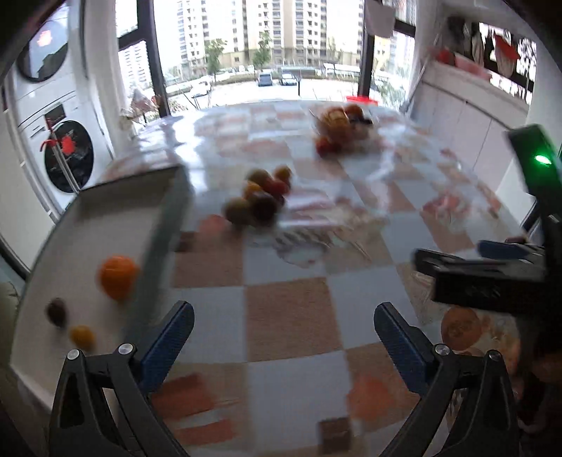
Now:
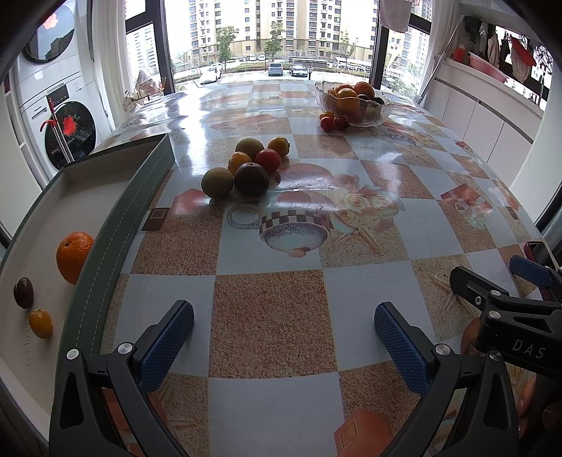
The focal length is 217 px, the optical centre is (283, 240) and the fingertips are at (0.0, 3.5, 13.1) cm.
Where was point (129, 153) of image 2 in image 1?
[147, 182]
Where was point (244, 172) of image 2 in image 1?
[258, 201]
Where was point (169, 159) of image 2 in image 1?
[186, 187]
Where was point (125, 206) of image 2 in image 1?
[159, 232]
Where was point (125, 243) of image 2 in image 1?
[161, 263]
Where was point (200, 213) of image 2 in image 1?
[223, 235]
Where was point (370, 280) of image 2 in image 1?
[363, 282]
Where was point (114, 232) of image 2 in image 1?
[151, 254]
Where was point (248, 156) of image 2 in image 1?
[258, 185]
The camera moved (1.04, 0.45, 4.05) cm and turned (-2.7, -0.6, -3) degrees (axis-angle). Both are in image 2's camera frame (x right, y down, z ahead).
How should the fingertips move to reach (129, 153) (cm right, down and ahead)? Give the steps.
In image 1: (147, 182)
Lens distortion: too large to triangulate
Depth by eye ~ 19.4 cm
Right of the camera ~ -18.1 cm
Down from the camera ~ -10.3 cm
From the fingertips = (right, down, depth) - fingertips = (-18.1, -10.3, 19.4) - (0.0, 3.5, 13.1) = (-18.1, -13.8, 6.3) cm
Between the fingers? no
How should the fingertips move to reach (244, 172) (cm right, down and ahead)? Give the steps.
In image 1: (258, 201)
Lens distortion: too large to triangulate
Depth by eye ~ 16.1 cm
Right of the camera ~ -3.0 cm
Down from the camera ~ -5.3 cm
From the fingertips = (right, down, depth) - fingertips = (-3.0, -5.3, 16.1) - (0.0, 3.5, 13.1) = (-3.0, -8.8, 3.0) cm
Between the fingers? no
